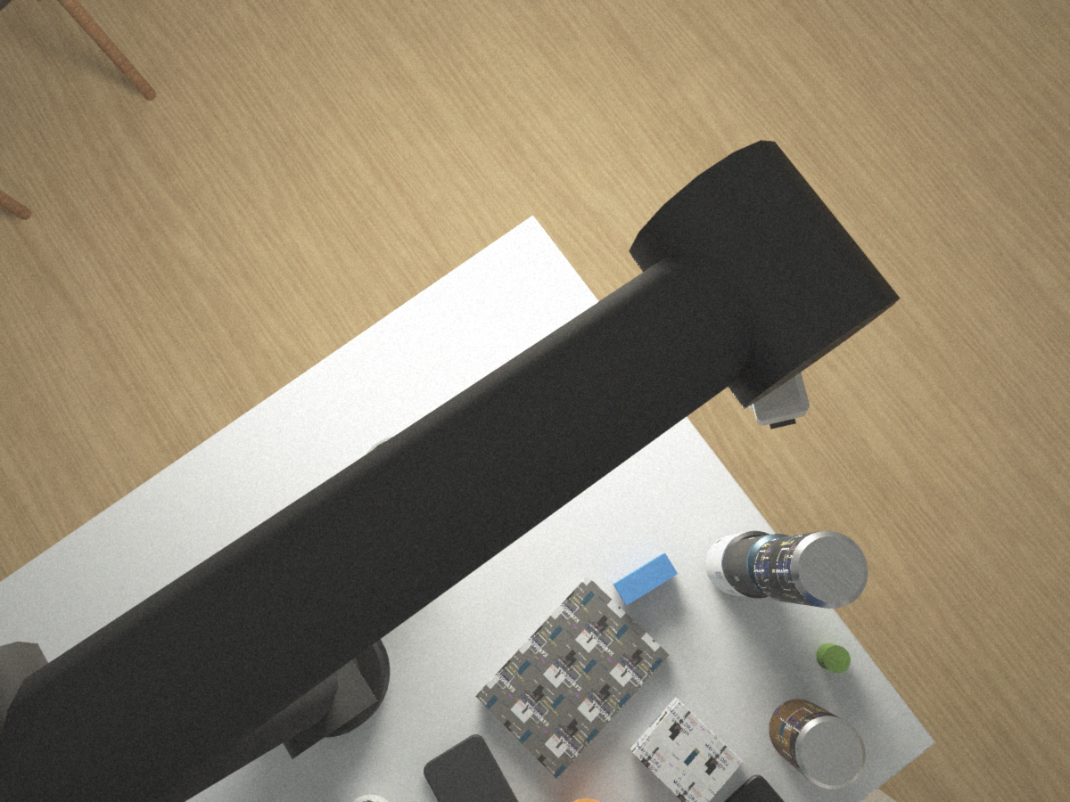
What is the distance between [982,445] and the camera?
5.839ft

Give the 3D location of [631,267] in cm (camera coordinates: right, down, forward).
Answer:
(20.5, -28.2, 187.6)

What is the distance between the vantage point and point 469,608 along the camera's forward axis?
1.00m

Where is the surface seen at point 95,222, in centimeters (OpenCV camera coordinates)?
(-96.1, -39.1, 193.9)

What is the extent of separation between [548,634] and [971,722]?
1.14 m

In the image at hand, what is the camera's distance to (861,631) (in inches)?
67.76

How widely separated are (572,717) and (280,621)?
65.8 cm

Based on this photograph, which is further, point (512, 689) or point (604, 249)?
point (604, 249)

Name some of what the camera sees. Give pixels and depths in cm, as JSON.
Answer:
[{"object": "box", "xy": [686, 755], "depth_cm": 93.2}, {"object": "book", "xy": [572, 676], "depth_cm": 96.0}]

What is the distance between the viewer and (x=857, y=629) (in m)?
1.72

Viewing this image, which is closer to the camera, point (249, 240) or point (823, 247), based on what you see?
point (823, 247)

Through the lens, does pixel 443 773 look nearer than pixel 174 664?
No

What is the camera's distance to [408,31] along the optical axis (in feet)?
6.56

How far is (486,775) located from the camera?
3.130 feet

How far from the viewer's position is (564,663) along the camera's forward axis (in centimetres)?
96.2

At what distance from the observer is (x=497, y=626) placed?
3.251 feet

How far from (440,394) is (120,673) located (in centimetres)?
70.6

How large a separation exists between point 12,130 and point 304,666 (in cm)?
207.1
